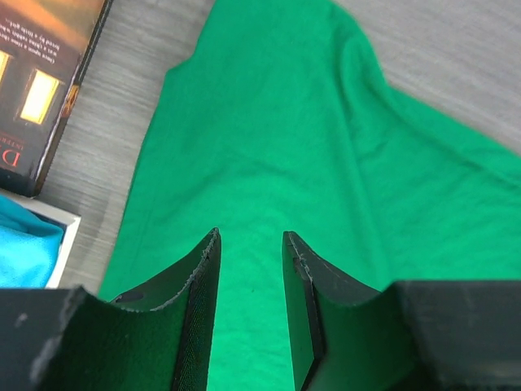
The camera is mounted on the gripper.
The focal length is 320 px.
<question>Which half of the frame is the worse place to drop a tool that must not touch the dark-covered book at [47, 36], left or right?</question>
<answer>left</answer>
<question>Dragging the dark-covered book at [47, 36] to the right in the image: toward the centre or away from the centre?</question>
<answer>toward the centre</answer>
